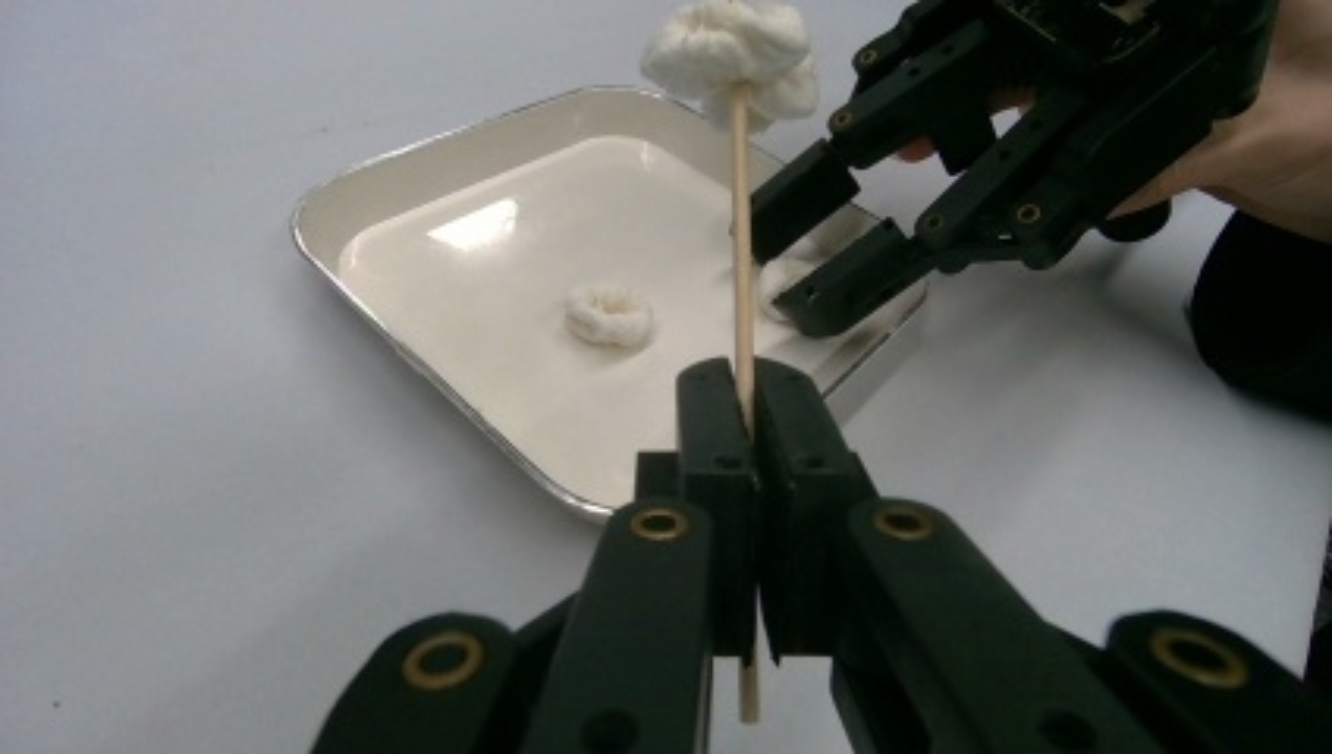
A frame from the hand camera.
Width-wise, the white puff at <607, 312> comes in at 1 inch.
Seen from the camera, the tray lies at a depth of 9 inches.
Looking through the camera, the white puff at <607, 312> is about 8 inches away.
